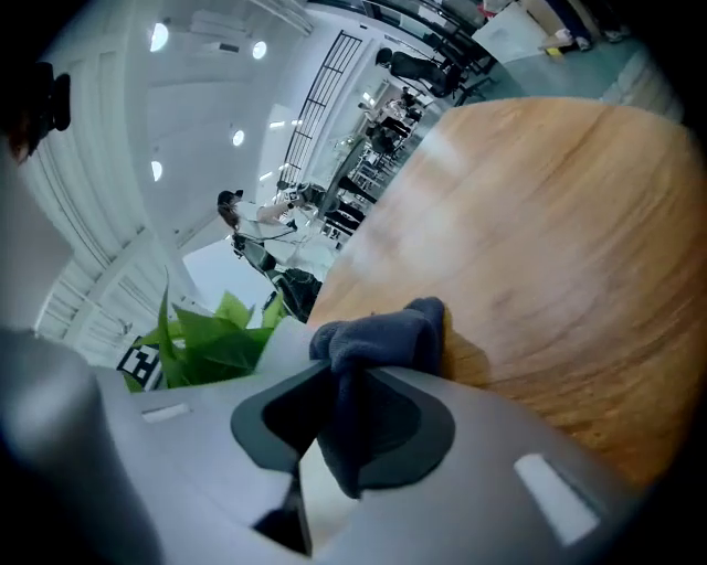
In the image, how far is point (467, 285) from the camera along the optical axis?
0.119 meters

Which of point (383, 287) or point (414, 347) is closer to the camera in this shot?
point (414, 347)

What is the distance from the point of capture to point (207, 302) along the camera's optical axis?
2.514 meters

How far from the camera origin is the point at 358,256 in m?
0.517

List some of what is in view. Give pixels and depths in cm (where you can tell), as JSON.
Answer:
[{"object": "leaves", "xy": [210, 336]}, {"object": "cloth", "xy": [381, 332], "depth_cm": 8.5}]

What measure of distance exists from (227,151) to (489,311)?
24.417 feet

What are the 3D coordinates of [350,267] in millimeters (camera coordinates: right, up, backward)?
(0, 31, -540)

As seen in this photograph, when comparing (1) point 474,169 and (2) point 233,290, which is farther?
(2) point 233,290

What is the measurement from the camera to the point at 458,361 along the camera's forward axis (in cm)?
9.5

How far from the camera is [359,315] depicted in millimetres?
291

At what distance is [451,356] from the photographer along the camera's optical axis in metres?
0.094

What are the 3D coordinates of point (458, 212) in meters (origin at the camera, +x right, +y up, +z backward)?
(0.126, 0.075, -0.168)

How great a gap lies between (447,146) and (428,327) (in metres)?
0.386

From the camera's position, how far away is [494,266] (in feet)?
0.336

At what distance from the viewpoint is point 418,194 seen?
0.996ft

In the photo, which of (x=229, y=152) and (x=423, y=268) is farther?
(x=229, y=152)

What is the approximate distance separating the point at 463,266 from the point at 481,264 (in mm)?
18

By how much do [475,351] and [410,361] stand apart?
0.049 metres
